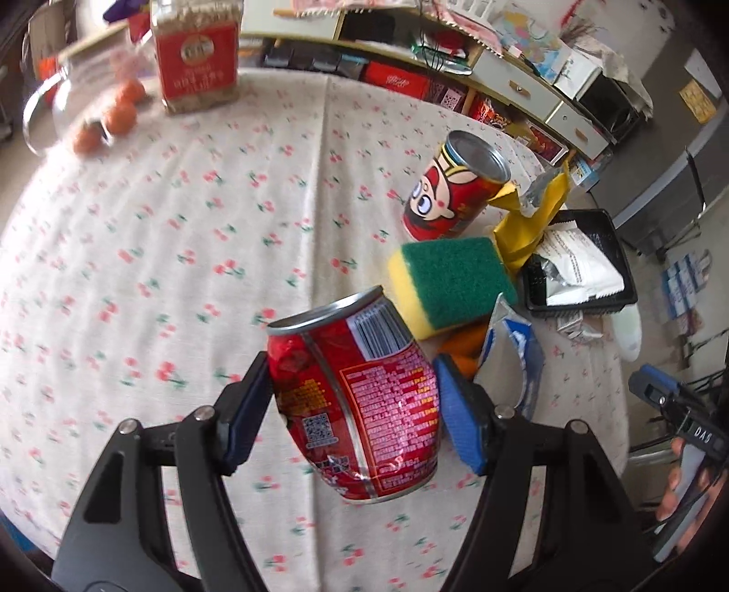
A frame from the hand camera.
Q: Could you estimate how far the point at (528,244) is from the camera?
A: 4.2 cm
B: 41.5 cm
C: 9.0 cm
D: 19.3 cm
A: D
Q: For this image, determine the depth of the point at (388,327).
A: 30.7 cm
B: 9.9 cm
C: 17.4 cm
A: B
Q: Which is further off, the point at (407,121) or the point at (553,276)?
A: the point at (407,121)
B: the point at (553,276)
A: A
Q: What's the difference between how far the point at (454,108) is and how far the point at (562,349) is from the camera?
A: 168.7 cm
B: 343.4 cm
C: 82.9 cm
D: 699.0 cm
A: C
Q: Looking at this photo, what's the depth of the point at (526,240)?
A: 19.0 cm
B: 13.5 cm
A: A
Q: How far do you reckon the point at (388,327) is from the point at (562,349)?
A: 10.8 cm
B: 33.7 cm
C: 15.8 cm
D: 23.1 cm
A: D
